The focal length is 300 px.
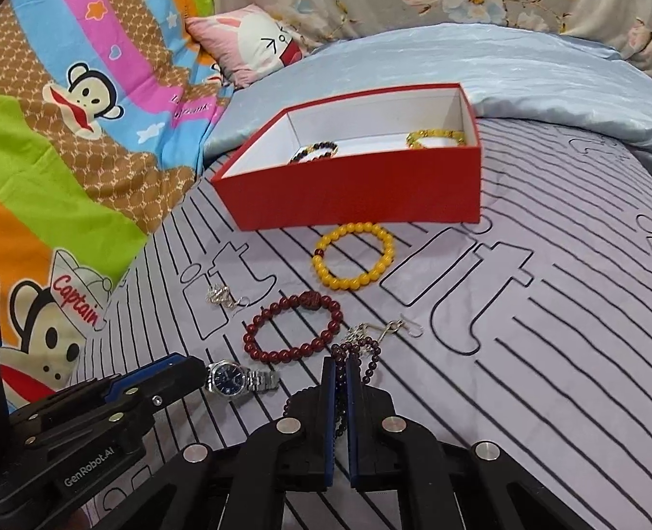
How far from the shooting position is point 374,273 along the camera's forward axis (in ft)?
0.672

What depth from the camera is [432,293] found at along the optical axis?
185mm

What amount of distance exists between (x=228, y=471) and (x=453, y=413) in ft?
0.391

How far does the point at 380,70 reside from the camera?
502mm

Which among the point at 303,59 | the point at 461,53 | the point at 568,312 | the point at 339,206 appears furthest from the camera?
the point at 303,59

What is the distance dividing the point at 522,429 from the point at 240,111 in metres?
0.673

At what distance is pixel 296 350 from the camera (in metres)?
0.187

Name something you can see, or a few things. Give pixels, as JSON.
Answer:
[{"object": "dark garnet beaded bracelet", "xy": [357, 355]}]

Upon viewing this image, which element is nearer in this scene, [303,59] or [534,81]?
[534,81]

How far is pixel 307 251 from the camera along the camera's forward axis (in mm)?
248

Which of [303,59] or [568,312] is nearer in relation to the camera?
[568,312]

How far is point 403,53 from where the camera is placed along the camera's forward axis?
603mm

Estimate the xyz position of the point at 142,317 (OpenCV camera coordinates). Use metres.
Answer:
(-0.194, 0.050, 0.270)

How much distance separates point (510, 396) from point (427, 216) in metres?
0.146

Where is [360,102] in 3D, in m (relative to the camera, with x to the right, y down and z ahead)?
(0.040, -0.205, 0.336)

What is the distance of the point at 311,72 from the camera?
65.6cm

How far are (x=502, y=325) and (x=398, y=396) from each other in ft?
0.247

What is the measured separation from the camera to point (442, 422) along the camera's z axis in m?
0.131
